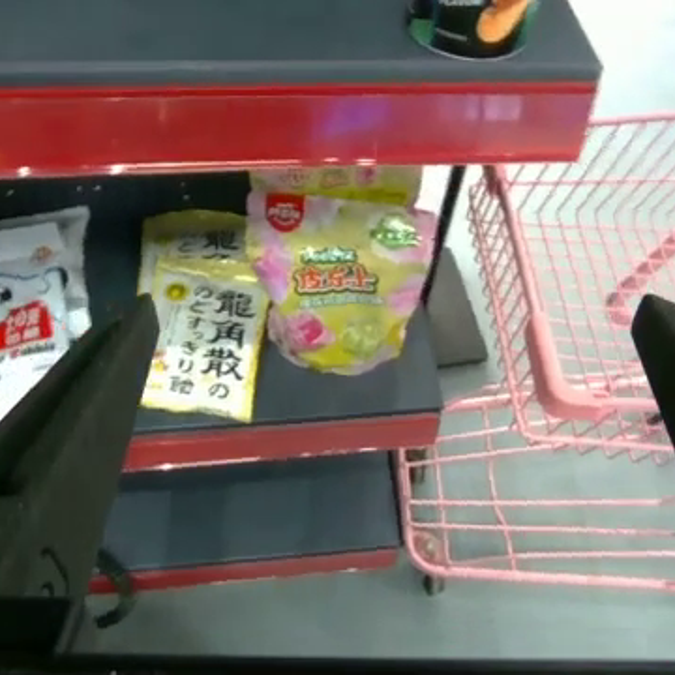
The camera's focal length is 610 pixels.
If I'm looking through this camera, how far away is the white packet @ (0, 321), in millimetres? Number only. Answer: 638
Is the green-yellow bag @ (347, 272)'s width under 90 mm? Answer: no
